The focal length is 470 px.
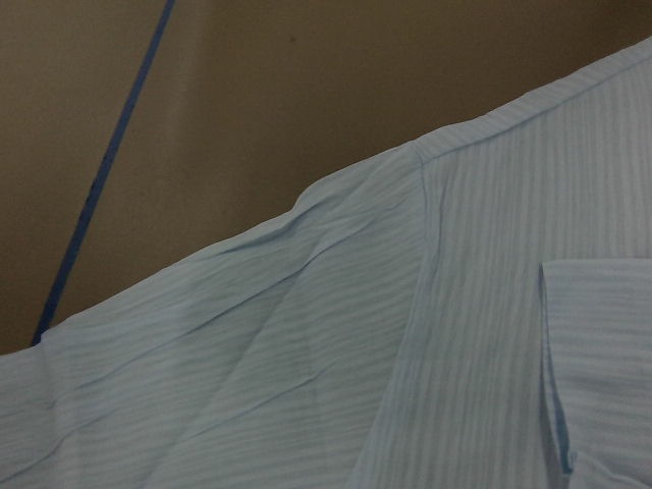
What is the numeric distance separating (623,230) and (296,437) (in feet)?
0.587

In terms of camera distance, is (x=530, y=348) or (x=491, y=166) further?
(x=491, y=166)

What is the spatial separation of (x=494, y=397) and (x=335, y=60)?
22.4cm

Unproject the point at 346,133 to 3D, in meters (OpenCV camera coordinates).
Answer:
(0.012, -0.066, 0.283)

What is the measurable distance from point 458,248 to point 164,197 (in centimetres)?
18.8

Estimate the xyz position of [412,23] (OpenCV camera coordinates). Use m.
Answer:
(0.054, -0.140, 0.302)

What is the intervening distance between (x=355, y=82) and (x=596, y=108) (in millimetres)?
137

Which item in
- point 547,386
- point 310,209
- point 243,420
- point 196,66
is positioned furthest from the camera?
point 196,66

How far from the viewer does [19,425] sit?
0.267 metres

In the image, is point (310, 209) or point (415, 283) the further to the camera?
point (310, 209)

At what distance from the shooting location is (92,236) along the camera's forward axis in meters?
0.310

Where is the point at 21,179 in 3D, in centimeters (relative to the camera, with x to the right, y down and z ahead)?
(-22.9, -4.7, 35.3)

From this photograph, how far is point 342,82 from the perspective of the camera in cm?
30.0

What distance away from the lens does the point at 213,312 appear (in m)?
0.261

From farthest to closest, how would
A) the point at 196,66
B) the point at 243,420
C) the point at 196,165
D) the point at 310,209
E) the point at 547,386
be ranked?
1. the point at 196,66
2. the point at 196,165
3. the point at 310,209
4. the point at 243,420
5. the point at 547,386

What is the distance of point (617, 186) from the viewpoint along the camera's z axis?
0.733 ft

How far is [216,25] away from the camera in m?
0.357

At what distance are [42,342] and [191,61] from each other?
217mm

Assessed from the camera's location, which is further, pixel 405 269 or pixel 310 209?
pixel 310 209

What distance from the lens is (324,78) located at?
0.305 metres

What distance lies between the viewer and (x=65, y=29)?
1.362 feet

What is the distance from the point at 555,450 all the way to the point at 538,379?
2.8 cm

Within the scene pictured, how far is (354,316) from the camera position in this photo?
23.7 cm
